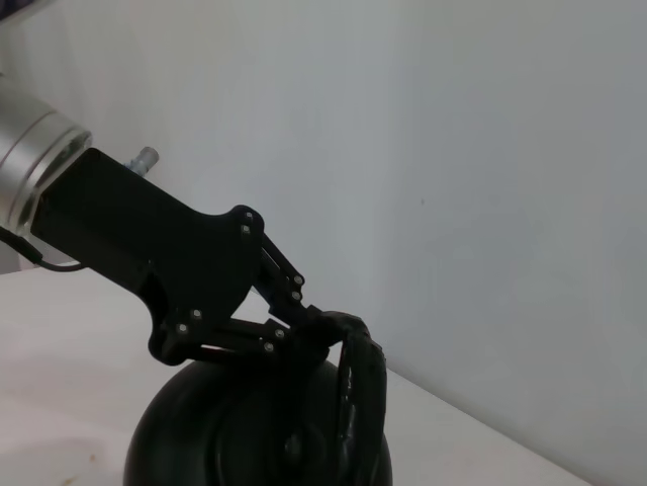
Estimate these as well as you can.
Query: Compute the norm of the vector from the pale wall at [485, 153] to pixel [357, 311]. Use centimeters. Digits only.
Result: 20.0
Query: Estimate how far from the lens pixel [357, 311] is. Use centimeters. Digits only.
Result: 54.7
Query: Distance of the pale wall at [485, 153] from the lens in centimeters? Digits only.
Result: 40.9
